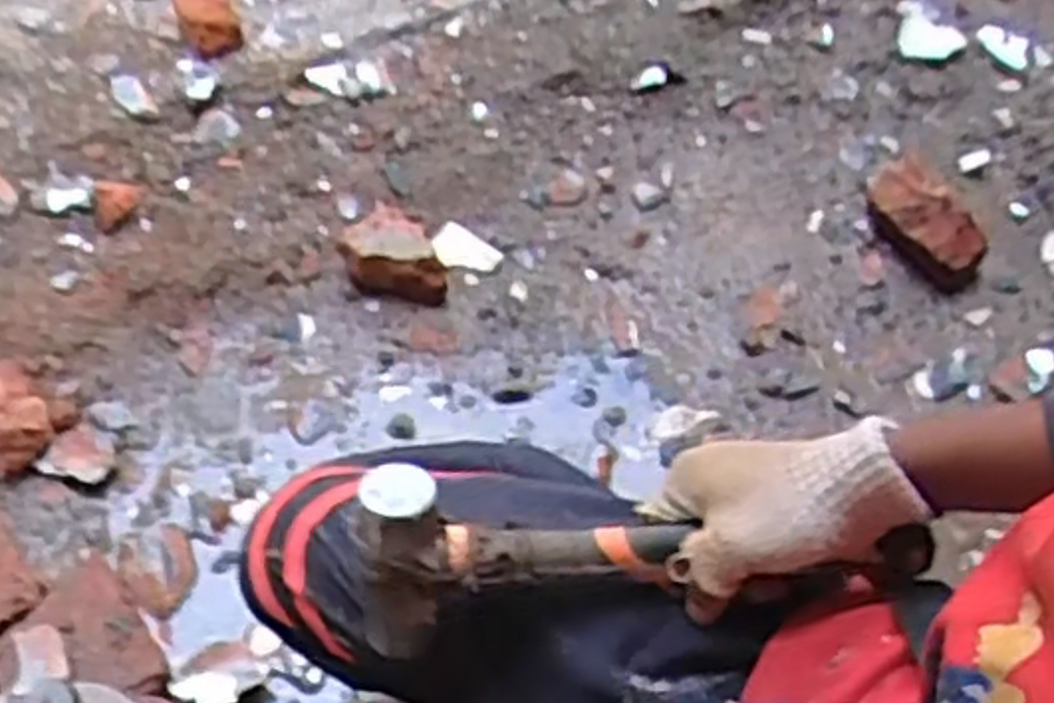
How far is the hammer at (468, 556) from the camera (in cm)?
59.7
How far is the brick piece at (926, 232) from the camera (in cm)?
105.5
